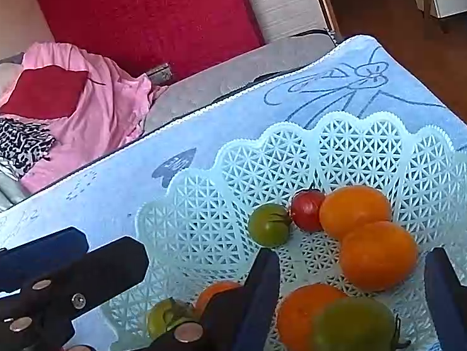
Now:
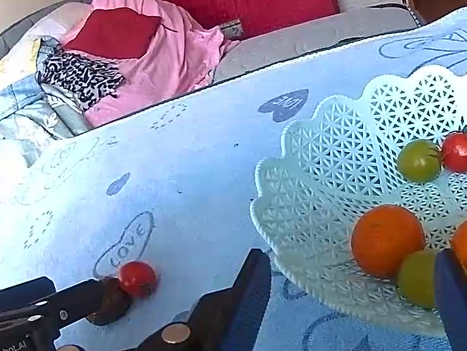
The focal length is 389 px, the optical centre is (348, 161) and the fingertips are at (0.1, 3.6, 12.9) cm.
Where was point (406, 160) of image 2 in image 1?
[257, 226]
